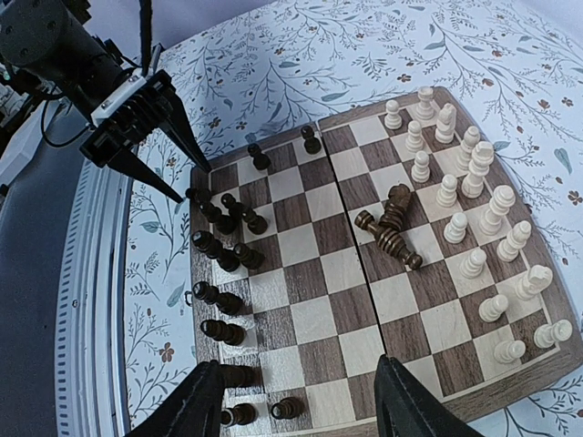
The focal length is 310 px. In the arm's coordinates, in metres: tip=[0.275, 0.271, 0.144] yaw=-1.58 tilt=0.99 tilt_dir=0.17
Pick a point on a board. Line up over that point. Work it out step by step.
Board: at (332, 304)
Where the gripper would land: (342, 375)
Gap right in the image ≈ -0.003 m
Gap up in the image ≈ 0.051 m
Image right, in the arm's axes = (cos(yaw), sin(yaw)) = (cos(-1.58), sin(-1.58)) = (-0.009, -1.000)
Image up, in the arm's axes = (-sin(yaw), cos(yaw)) = (1.000, -0.009)
Move = gap right × image right + gap up × image up = -0.003 × (-0.009, -1.000) + 0.051 × (1.000, -0.009) = (0.051, 0.003) m
New position = tip + move = (0.275, 0.271) + (0.051, 0.003) = (0.326, 0.274) m
Length of the move = √(0.051² + 0.003²) = 0.051 m
Lined up before the move (within 0.02 m)? 0.051 ≥ 0.02, so no
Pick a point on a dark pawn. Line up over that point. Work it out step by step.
Dark pawn: at (261, 161)
Where the gripper would land: (342, 375)
Gap right in the image ≈ -0.058 m
Gap up in the image ≈ 0.186 m
Image right, in the arm's axes = (cos(yaw), sin(yaw)) = (cos(-1.58), sin(-1.58)) = (-0.009, -1.000)
Image up, in the arm's axes = (-sin(yaw), cos(yaw)) = (1.000, -0.009)
Move = gap right × image right + gap up × image up = -0.058 × (-0.009, -1.000) + 0.186 × (1.000, -0.009) = (0.187, 0.056) m
New position = tip + move = (0.275, 0.271) + (0.187, 0.056) = (0.462, 0.327) m
Length of the move = √(0.187² + 0.056²) = 0.195 m
Lined up before the move (within 0.02 m)? 0.195 ≥ 0.02, so no
